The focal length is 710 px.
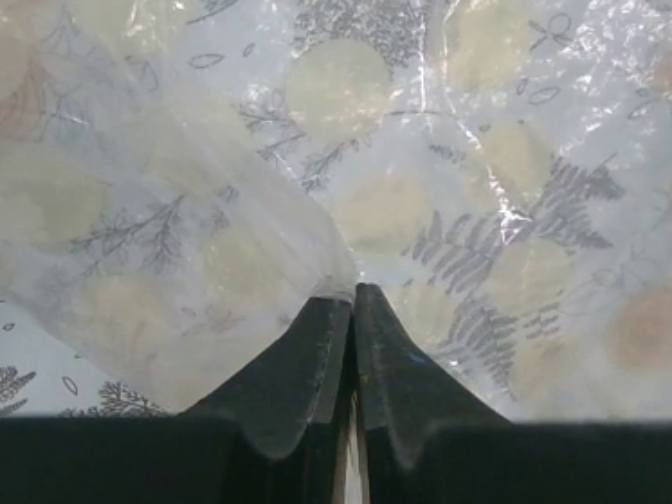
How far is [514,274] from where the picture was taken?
234mm

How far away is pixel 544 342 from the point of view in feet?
0.824

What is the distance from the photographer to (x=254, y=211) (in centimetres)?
20.7

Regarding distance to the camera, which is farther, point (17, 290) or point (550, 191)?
point (550, 191)

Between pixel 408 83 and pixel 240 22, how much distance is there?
4.9 cm

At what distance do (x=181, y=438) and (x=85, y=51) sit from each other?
16.3 cm

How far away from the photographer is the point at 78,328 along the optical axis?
8.34 inches

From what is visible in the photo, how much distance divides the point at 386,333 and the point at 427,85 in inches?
4.23

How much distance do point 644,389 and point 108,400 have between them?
19.6 cm

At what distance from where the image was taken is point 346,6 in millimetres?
183

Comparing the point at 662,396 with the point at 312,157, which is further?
the point at 662,396

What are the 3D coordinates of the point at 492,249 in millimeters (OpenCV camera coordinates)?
(51, -1, 228)

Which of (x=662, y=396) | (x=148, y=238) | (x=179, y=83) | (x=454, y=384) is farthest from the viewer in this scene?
(x=662, y=396)

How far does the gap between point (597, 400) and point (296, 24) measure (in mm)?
183

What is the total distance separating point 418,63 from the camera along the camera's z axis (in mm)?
194

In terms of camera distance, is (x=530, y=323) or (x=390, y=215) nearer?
(x=390, y=215)

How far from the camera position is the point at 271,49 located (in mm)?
184

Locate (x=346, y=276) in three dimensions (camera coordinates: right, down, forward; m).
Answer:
(0.004, 0.007, 0.220)

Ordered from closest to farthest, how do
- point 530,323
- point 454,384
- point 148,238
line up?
point 454,384, point 148,238, point 530,323

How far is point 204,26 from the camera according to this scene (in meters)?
0.178

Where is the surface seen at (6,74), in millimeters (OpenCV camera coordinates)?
(-82, -44, 175)

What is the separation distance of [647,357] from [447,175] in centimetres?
11.8

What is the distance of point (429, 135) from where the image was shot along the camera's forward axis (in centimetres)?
20.5
